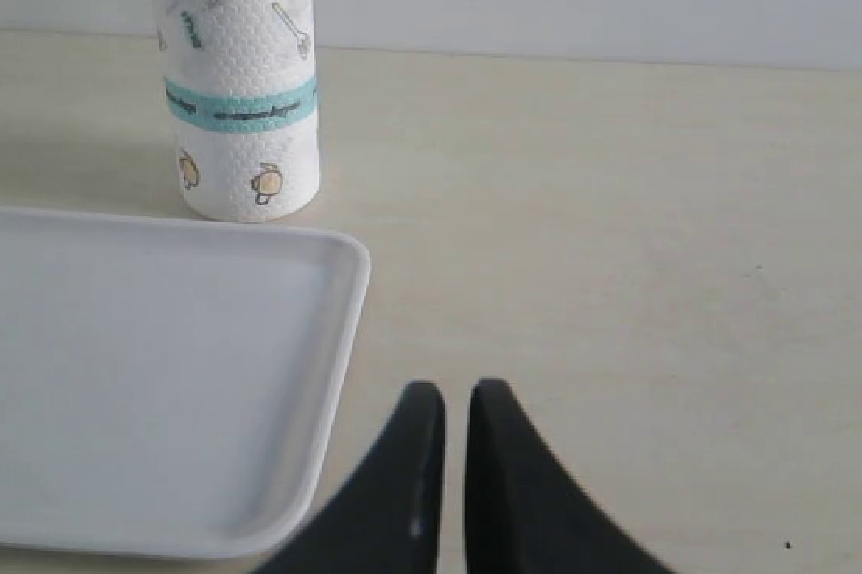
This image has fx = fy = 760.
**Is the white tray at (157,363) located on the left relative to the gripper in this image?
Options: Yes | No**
Yes

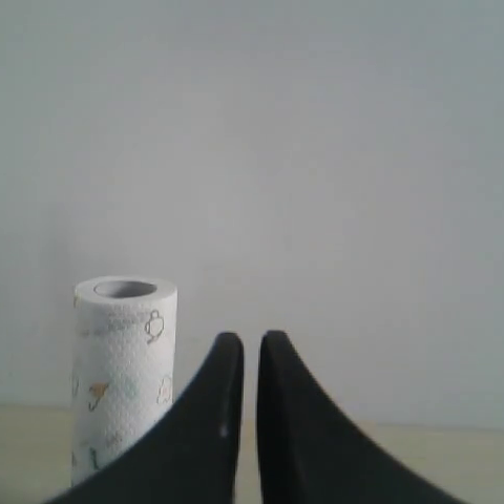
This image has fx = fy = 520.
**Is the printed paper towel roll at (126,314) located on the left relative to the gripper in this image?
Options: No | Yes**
Yes

